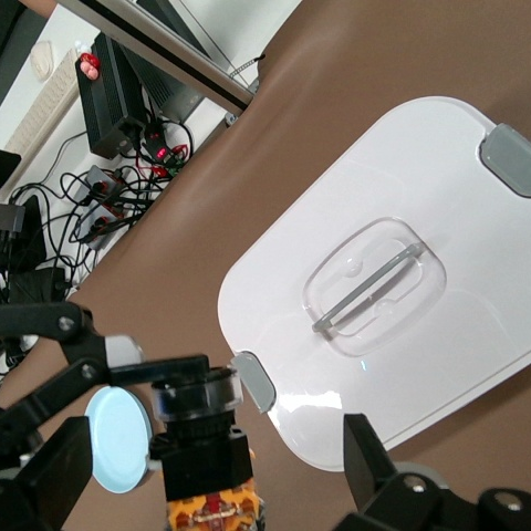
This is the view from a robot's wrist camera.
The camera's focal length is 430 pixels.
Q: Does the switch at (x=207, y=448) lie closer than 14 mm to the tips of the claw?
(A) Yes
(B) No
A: B
